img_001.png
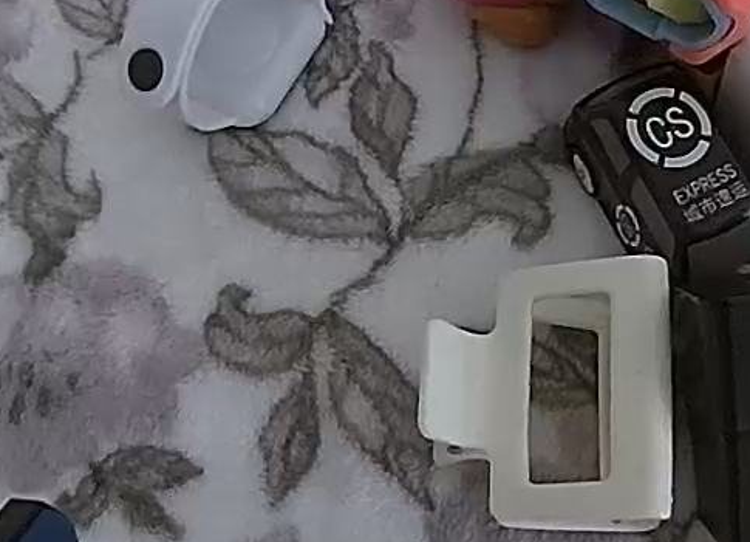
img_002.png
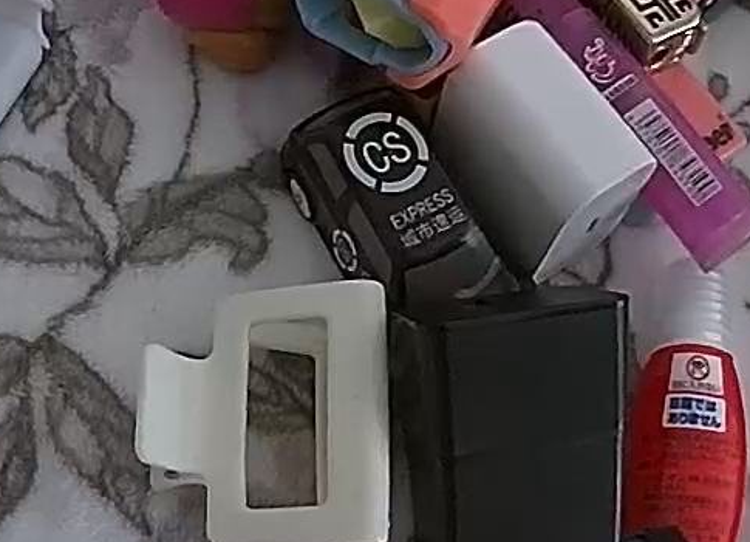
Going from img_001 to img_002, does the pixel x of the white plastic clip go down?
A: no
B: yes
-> B
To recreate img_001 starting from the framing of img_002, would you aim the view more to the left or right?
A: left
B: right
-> A
